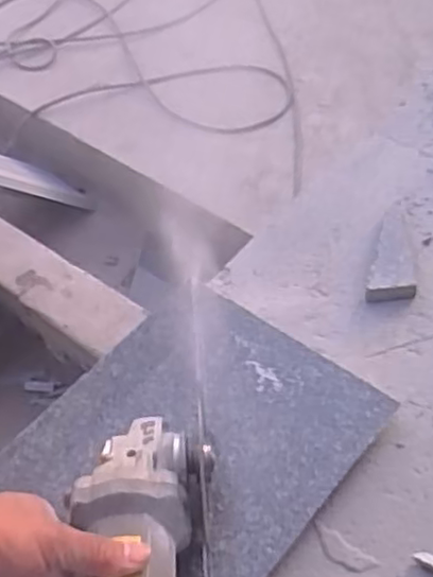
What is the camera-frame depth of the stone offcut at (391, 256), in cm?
63.4
